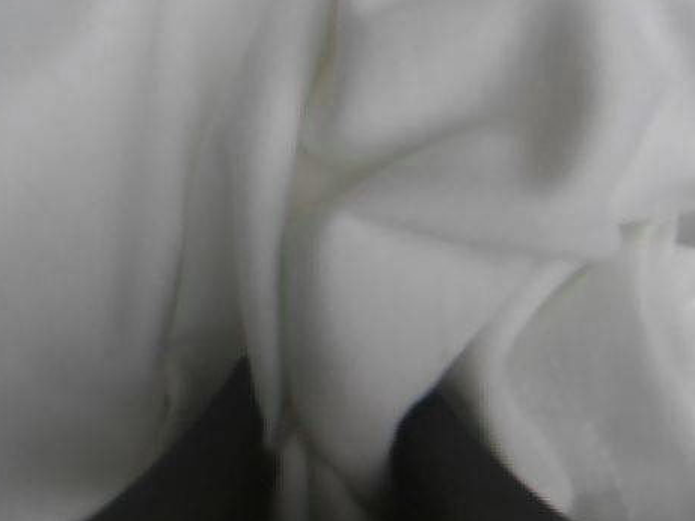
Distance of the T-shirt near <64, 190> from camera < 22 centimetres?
Yep
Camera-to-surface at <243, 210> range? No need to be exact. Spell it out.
Ten centimetres
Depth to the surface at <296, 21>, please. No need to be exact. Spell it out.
Ten centimetres
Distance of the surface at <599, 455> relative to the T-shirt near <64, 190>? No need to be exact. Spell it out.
Nine centimetres
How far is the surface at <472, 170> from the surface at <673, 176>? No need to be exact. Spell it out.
Three centimetres
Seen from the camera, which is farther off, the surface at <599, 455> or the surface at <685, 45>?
The surface at <599, 455>
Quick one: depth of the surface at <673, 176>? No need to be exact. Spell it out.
Ten centimetres
